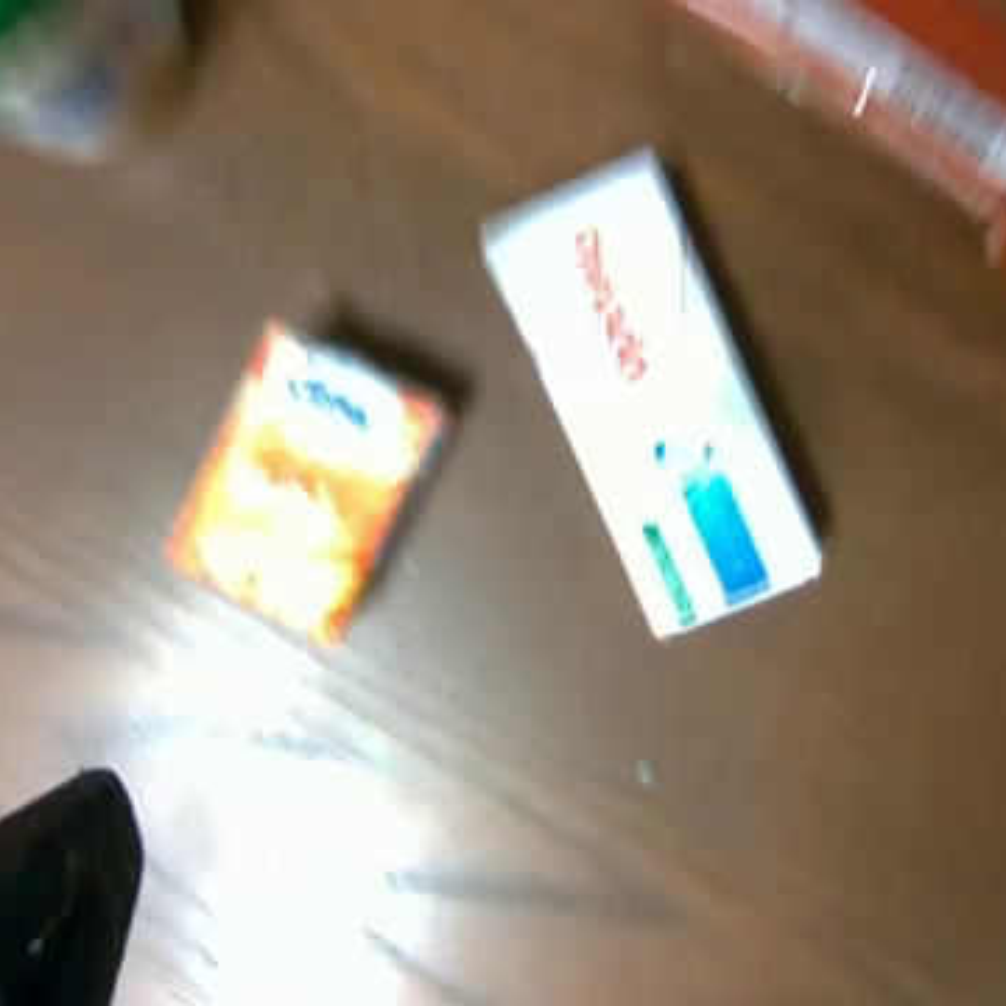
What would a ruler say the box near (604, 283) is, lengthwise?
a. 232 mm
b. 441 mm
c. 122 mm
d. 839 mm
c

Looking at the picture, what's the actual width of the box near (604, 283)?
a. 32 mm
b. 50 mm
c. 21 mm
b

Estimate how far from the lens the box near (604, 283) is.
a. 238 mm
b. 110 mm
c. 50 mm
a

